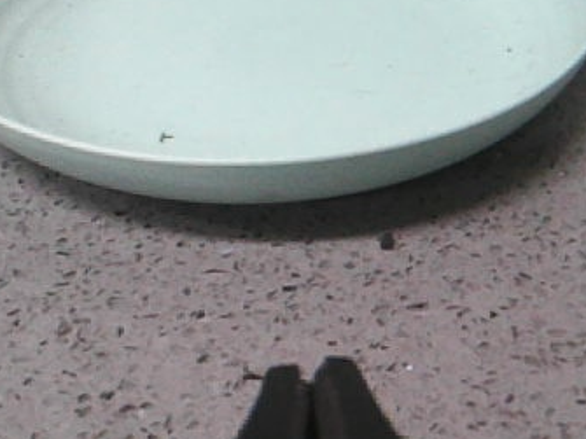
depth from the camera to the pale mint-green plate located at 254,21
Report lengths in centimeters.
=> 28.5 centimeters
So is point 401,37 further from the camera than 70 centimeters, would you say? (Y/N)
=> N
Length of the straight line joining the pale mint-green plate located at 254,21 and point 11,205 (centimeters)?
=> 10.8 centimeters
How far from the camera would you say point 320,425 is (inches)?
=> 3.8 inches
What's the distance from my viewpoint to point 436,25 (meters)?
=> 0.279 meters
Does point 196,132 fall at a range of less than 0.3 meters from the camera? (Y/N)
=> Y
